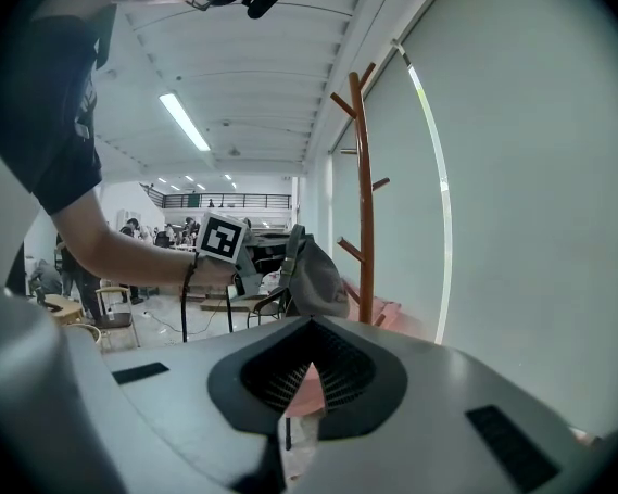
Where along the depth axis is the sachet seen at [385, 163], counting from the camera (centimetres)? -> No sachet in this image.
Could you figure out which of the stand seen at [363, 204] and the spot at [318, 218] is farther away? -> spot at [318, 218]
